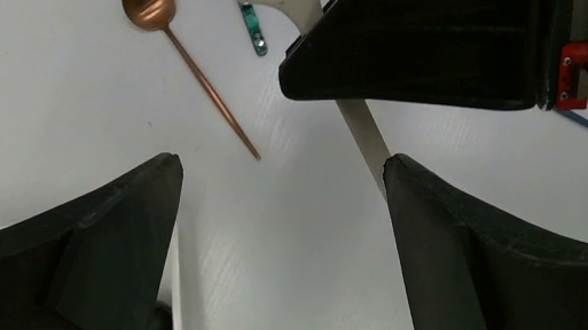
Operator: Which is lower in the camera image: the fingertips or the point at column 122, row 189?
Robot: the point at column 122, row 189
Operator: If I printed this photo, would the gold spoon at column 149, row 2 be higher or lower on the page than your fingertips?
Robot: higher
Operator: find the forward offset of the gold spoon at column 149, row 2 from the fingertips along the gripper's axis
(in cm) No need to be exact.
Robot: 27 cm
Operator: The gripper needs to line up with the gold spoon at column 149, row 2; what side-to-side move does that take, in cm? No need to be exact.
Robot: 14 cm left
